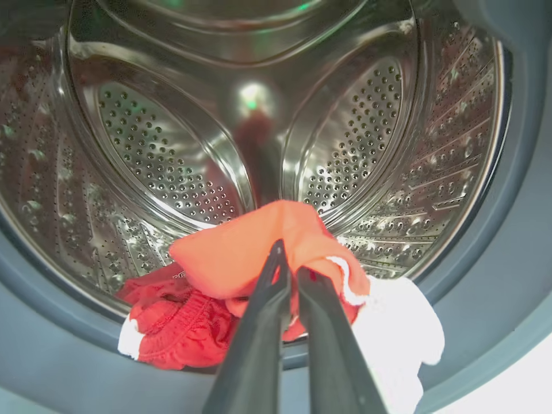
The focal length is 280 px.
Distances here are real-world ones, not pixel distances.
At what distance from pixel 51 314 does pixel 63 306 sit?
0.011 metres

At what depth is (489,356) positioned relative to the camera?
132mm

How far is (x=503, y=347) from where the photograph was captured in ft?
0.421

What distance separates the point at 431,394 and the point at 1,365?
0.219m

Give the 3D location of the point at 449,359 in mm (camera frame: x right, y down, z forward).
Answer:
(96, 85, 149)

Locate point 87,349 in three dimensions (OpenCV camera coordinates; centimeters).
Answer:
(-11.4, 8.6, 17.4)

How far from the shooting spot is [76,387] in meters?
0.155

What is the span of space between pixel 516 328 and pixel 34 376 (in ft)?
0.781

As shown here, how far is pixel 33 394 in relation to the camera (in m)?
0.137

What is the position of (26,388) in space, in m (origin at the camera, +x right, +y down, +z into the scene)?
(-0.121, 0.088, 0.136)

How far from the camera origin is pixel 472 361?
0.138 m

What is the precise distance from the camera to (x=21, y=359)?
14.1cm

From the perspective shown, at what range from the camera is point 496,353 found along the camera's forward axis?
131 mm

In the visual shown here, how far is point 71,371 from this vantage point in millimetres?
158

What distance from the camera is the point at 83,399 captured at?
0.503 feet

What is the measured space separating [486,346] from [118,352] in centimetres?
21.6
